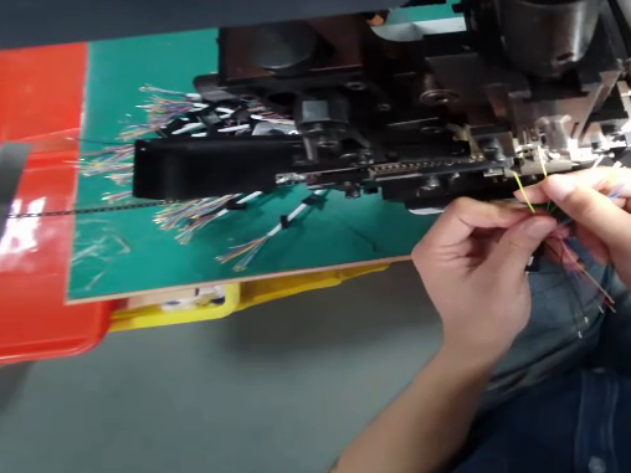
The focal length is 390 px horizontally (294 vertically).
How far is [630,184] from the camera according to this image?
16.5 cm

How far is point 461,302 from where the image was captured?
0.790 ft

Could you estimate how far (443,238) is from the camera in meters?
0.24

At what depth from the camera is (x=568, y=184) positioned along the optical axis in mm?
172

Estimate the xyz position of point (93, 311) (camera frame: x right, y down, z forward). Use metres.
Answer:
(-0.233, 0.105, 0.701)

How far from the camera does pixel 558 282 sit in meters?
0.35

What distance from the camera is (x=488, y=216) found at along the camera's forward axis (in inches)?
8.43

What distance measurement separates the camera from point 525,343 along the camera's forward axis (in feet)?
1.21

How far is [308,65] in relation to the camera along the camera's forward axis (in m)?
0.13

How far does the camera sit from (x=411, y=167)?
22.6 cm
